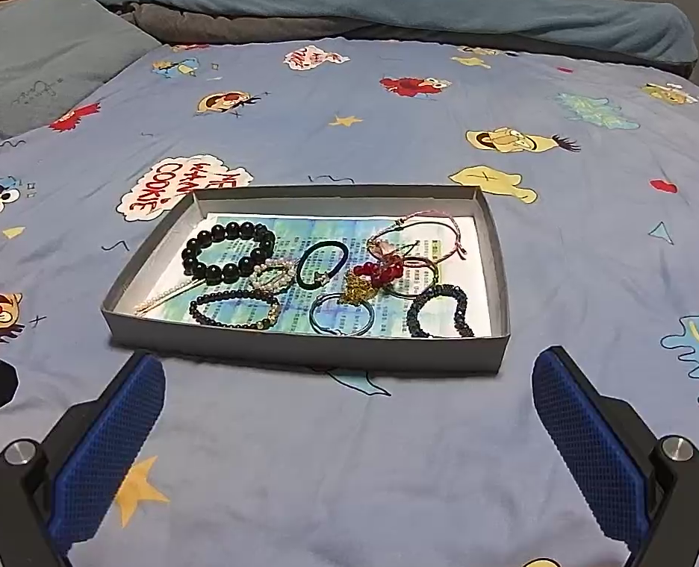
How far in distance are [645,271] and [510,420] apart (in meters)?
0.21

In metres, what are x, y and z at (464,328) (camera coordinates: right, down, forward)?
(0.081, 0.033, 0.321)

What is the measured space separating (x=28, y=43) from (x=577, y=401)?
3.952 feet

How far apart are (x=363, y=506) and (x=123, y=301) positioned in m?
0.25

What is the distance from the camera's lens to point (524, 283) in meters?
0.36

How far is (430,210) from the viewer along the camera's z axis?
16.85 inches

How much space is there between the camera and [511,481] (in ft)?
0.74

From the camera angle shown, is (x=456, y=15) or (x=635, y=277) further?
(x=456, y=15)

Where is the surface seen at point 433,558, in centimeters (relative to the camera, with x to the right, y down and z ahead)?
(4.1, 13.8, 19.6)

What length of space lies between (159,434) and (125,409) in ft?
0.65

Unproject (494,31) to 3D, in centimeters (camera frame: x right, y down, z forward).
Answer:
(37.5, -63.3, 100.4)

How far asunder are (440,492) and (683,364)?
20.8cm

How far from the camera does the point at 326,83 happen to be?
31.34 inches

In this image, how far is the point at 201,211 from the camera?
18.12 inches

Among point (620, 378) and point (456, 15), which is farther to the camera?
point (456, 15)

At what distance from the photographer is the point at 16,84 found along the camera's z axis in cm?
69.3

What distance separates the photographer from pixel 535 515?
0.21 meters

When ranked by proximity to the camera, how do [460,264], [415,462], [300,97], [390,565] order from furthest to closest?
[300,97]
[460,264]
[415,462]
[390,565]

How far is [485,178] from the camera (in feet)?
1.62

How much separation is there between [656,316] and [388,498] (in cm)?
25.5

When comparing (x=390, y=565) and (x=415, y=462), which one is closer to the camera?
(x=390, y=565)

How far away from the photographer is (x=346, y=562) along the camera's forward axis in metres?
0.20

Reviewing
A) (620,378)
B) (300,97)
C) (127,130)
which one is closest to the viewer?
(620,378)
